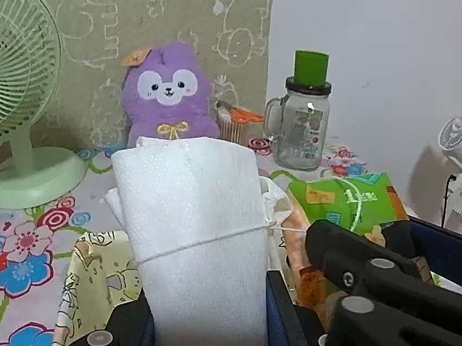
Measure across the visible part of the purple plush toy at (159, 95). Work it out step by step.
Actual size ≈ 13.8 cm
Endpoints: (121, 101), (209, 88)
Size in pixels = √((209 - 121)² + (101 - 88)²) = 89 px
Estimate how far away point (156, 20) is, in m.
0.502
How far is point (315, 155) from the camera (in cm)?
51.2
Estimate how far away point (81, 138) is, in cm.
58.4
